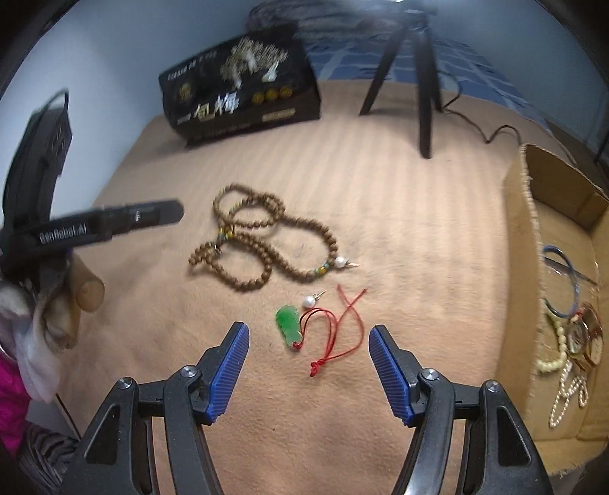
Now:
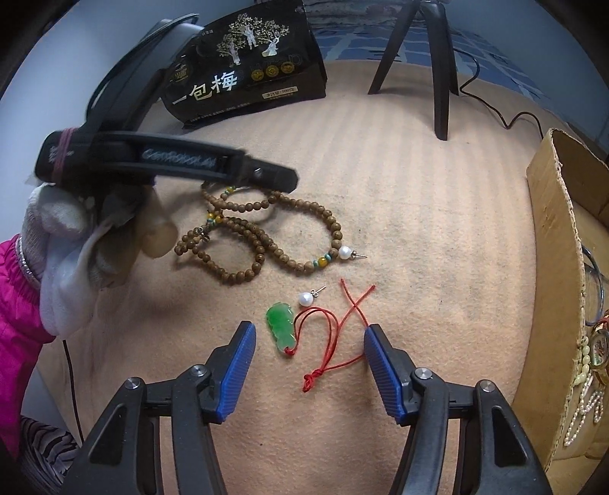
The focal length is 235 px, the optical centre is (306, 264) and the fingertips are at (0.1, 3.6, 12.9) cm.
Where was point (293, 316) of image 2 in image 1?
[299, 316]
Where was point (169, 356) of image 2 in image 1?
[186, 357]
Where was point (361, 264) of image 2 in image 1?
[354, 271]
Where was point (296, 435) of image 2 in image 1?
[304, 418]
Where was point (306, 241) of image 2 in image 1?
[308, 253]
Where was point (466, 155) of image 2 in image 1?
[446, 172]
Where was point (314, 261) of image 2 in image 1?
[315, 269]
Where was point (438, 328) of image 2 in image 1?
[420, 322]
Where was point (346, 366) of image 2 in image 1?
[344, 356]
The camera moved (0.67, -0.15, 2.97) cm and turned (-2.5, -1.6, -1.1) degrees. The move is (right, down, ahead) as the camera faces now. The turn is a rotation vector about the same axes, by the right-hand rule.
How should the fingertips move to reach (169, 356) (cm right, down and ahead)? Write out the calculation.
Match in image 1: (186, 357)
Lens distortion: too large to triangulate
Depth by eye ≈ 15.3 cm
Right of the camera ≈ -10.8 cm
Down from the camera ≈ 7.4 cm
From the fingertips = (right, down, depth) - fingertips = (-10.8, 7.4, 15.3) - (0.1, 3.6, 12.9) = (-10.9, 3.8, 2.4) cm
Would the fingertips close on that exact spot? no
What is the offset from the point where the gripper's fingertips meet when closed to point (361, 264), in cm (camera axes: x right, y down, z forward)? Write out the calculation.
Match in image 1: (354, 271)
Lens distortion: small
Without the rotation = (354, 271) rotated by (2.5, 1.6, 1.1) degrees = (361, 262)
Shift in y = 262 - 264 = -2 px, too small to triangulate
Depth by eye ≈ 14.8 cm
Right of the camera = (x - centre x) · depth / focal length = (361 - 306) · 14.8 / 235 = 3.5 cm
Down from the camera = (y - centre y) · depth / focal length = (264 - 264) · 14.8 / 235 = 0.0 cm
From the fingertips = (right, down, depth) - fingertips = (3.5, 0.0, 14.8) - (0.1, 3.6, 12.9) = (3.4, -3.6, 1.9) cm
Would the fingertips close on that exact spot? no
